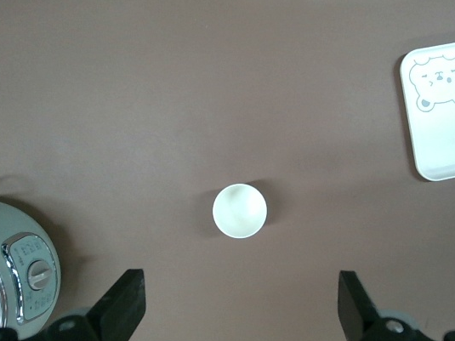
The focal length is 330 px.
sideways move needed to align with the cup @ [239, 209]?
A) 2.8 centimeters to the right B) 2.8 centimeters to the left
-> B) 2.8 centimeters to the left
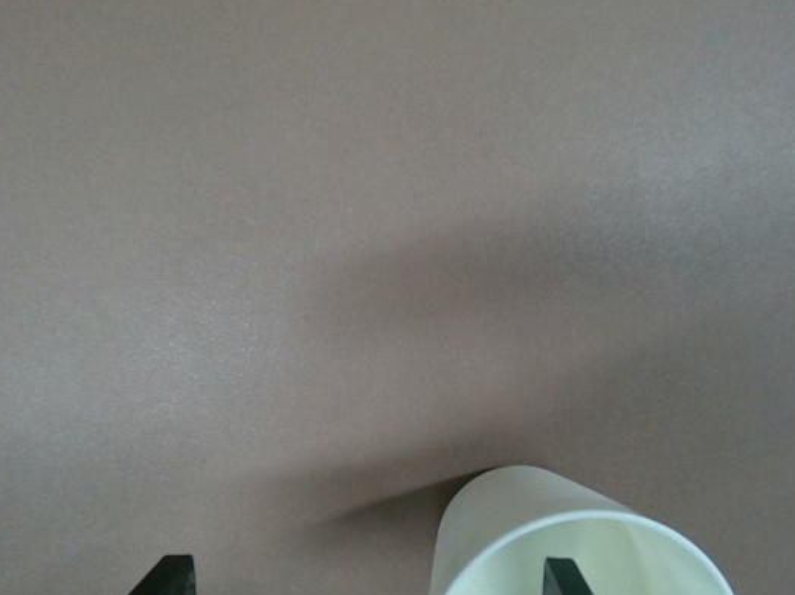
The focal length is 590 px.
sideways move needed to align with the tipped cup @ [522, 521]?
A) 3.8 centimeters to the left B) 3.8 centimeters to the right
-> B) 3.8 centimeters to the right
